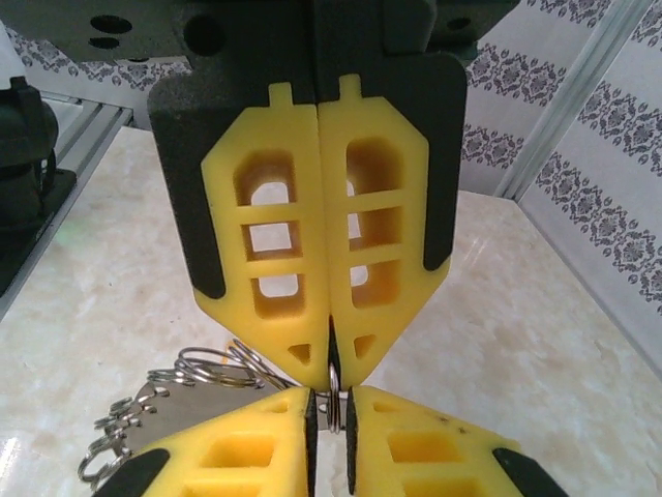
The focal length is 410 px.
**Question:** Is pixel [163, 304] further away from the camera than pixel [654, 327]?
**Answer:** No

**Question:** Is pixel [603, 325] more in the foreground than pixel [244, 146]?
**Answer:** No

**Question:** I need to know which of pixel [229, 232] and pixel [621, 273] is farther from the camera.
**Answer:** pixel [621, 273]

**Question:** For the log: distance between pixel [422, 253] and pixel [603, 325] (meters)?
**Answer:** 0.600

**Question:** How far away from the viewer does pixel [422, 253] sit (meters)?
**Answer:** 0.081

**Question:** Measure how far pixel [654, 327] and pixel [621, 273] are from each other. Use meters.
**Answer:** 0.091

